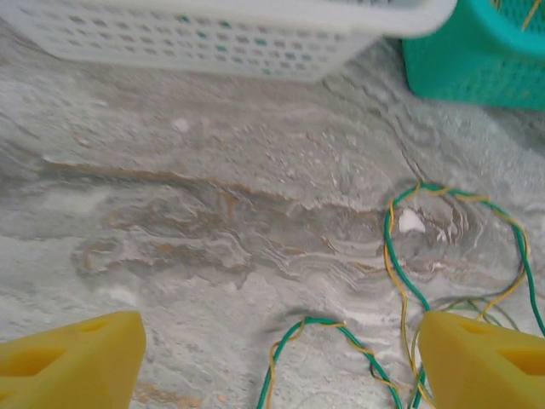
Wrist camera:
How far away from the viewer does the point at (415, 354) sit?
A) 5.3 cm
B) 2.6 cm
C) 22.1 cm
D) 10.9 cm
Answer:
C
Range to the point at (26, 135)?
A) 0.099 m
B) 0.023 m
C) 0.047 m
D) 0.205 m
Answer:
D
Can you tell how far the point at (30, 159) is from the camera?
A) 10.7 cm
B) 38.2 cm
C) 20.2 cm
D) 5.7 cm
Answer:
C
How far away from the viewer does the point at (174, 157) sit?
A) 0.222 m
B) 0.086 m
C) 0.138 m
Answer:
A
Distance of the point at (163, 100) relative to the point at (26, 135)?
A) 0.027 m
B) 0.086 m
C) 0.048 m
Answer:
B
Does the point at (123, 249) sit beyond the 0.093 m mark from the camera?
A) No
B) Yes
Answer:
B
